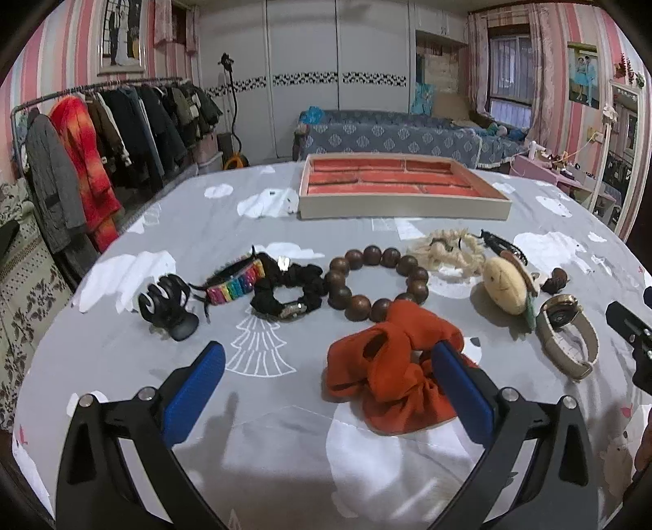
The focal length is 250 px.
I need the actual distance from the point at 333,363 to the point at 355,335, not the on-screen one. (Unit: m) Answer: 0.024
Please report the distance between the lens and the point at 327,144. (Unit: m) Answer: 1.477
Need depth of the point at 333,363 from the camera. (Unit: m) Answer: 0.134
Is the point at 157,375 in excess of 0.1 m from the lens? True or false? Answer: true
What's the camera depth reading for the point at 355,335 in m? Answer: 0.125
Judging from the image, how far is the point at 327,144 from the point at 195,235 in m? Answer: 1.388
Tell me the distance from the camera to the point at 128,359. (Unit: m) Answer: 0.160
